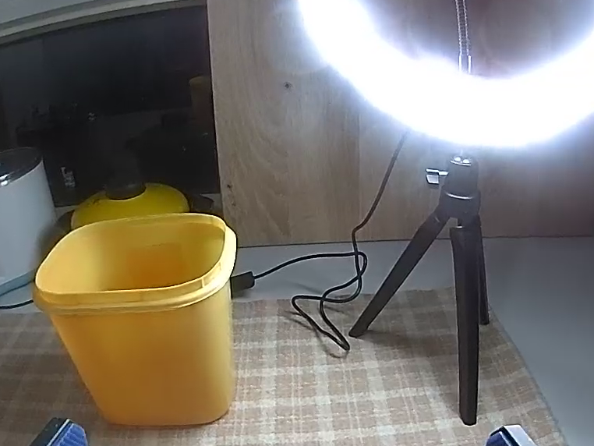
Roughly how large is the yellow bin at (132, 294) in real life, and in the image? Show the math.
Physical size ≈ 17.2 cm
Edge pixels: (133, 425), (135, 217)
Size in pixels = √((135 − 133)² + (425 − 217)²) = 208 px
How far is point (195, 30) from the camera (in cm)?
59.7
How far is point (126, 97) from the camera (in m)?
0.646
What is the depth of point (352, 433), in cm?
36.7
